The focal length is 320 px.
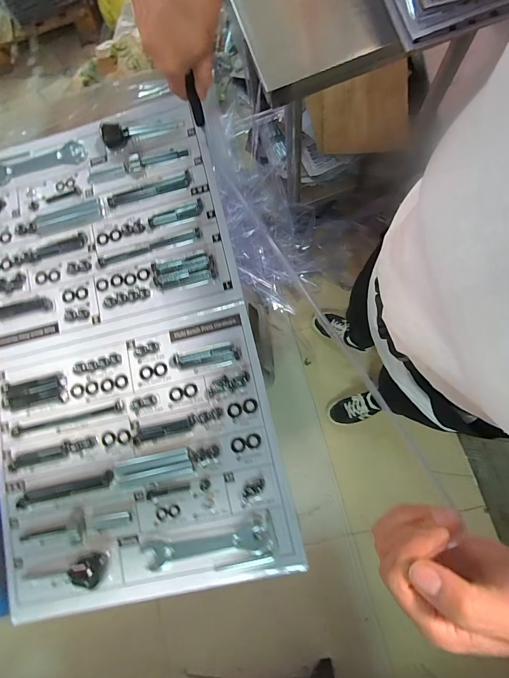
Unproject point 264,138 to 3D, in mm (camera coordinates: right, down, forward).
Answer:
(41, -790, 1242)

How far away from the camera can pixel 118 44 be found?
1612mm

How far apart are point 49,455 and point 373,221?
1.391 meters

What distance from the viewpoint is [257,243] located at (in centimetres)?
132.3

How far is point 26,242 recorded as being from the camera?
0.493m

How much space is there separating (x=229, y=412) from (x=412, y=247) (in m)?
0.288

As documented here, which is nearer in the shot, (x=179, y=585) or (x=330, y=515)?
(x=179, y=585)

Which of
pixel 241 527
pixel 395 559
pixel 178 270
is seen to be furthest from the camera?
pixel 178 270

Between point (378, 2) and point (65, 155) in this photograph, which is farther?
point (378, 2)

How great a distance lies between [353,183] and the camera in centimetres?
129.2

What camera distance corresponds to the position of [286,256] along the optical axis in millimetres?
1336

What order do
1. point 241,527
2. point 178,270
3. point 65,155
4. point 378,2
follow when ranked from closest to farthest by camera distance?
point 241,527, point 178,270, point 65,155, point 378,2

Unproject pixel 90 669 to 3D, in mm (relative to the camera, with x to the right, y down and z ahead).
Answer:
(-687, 1381, 1398)

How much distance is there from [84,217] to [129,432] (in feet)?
1.079

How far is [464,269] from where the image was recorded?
208 millimetres

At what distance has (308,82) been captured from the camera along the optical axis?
66.9cm

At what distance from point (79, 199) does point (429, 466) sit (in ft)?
4.673

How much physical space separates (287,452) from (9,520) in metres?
1.027

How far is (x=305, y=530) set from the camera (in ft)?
4.372

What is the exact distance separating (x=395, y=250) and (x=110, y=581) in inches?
21.32

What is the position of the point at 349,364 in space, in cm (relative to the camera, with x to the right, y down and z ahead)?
(40.9, 10.6, 139.8)

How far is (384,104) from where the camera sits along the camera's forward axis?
109.5 cm

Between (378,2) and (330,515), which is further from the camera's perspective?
(330,515)
